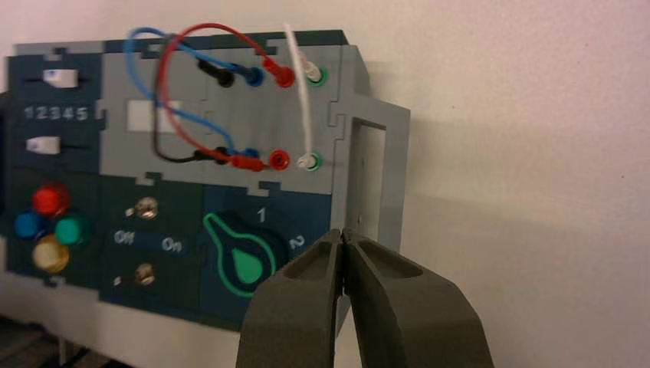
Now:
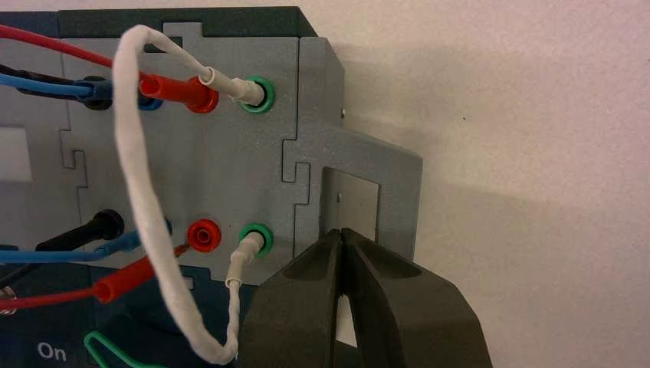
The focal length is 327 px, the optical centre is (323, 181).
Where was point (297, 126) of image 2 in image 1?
[338, 93]
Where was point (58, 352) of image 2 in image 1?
[177, 244]
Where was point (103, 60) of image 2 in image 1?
[232, 59]
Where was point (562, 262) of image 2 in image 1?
[530, 213]
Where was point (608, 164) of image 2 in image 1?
[557, 138]
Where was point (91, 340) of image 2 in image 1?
[208, 219]
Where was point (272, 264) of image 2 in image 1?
[319, 178]
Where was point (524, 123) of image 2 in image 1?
[494, 110]
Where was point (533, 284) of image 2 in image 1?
[509, 231]
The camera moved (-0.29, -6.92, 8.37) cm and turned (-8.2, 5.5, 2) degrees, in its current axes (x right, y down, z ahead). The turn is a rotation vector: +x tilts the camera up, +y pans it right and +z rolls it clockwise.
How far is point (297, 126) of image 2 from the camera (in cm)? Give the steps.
Match in image 1: (338, 93)
Lens distortion: small
With the camera's turn undone = (338, 93) rotated by (8.2, -5.5, -2) degrees = (302, 40)
Shift in y = 40 - 126 = -86 px
Pixels from centre = 40 - 181 = -141 px
Depth = (focal length × move down - pixels from centre × move ahead) / shift = (327 × (-6.92) - (-141) × 8.37) / (-86) = (-2262.84 - (-1180.17)) / (-86) = -1082.67 / (-86) = 12.6 cm
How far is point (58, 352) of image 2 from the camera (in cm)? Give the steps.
Match in image 1: (177, 244)
Lens distortion: small
With the camera's turn undone = (177, 244) rotated by (8.2, -5.5, -2) degrees = (142, 204)
Shift in y = 204 - 352 = -148 px
Pixels from centre = 204 - 181 = 23 px
Depth = (focal length × move down - pixels from centre × move ahead) / shift = (327 × (-6.92) - 23 × 8.37) / (-148) = (-2262.84 - 192.51) / (-148) = -2455.35 / (-148) = 16.6 cm
